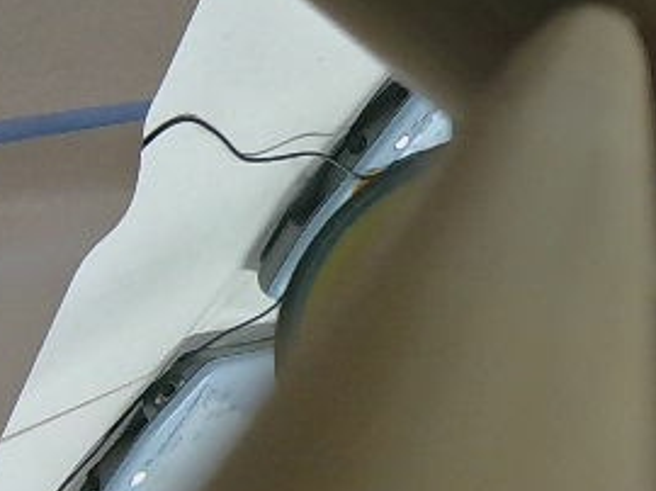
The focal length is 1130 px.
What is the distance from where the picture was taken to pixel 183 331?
97.3 cm

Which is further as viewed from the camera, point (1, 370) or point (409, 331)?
point (1, 370)

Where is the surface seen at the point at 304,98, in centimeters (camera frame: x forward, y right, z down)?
(84.6, -1.7, -10.9)

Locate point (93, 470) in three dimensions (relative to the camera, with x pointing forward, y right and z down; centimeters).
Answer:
(102.1, -19.8, 19.2)

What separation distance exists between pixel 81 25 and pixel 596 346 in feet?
1.32

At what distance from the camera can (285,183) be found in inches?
36.28

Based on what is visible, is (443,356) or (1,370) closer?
(443,356)

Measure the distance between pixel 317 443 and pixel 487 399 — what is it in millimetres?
13

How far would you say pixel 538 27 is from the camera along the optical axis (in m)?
0.09

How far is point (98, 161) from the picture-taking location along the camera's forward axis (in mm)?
502

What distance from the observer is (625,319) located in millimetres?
59

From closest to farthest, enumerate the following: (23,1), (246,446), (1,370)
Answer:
(246,446) < (23,1) < (1,370)

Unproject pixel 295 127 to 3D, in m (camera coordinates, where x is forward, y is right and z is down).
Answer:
(0.870, -0.024, -0.089)

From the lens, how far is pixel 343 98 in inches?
35.18

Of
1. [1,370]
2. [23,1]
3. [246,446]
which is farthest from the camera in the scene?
[1,370]

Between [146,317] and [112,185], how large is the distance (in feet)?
1.28

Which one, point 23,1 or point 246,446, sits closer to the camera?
point 246,446

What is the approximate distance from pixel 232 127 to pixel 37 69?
36.7 cm

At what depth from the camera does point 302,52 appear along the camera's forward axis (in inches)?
31.42

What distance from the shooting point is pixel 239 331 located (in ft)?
3.49

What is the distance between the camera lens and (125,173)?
52.4cm

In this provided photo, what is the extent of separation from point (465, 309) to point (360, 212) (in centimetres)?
10.0
